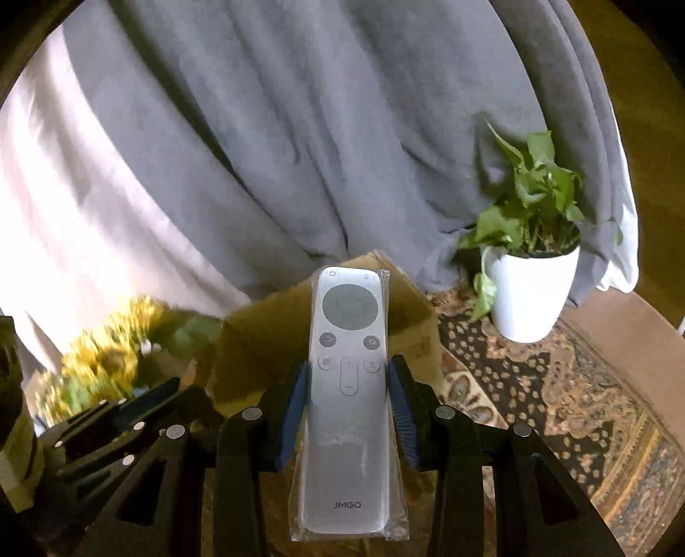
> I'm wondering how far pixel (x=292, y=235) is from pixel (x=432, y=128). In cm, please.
23.6 centimeters
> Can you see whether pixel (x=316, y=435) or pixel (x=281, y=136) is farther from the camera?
pixel (x=281, y=136)
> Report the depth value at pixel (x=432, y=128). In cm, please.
28.6 centimeters
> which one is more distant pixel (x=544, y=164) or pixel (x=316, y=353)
pixel (x=544, y=164)
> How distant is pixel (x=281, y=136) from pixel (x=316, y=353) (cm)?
25.4 centimeters
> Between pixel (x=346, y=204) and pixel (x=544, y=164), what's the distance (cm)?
24.9 centimeters
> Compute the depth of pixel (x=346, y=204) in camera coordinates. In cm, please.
29.6 centimeters
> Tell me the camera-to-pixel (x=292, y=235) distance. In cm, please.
33.0 centimeters
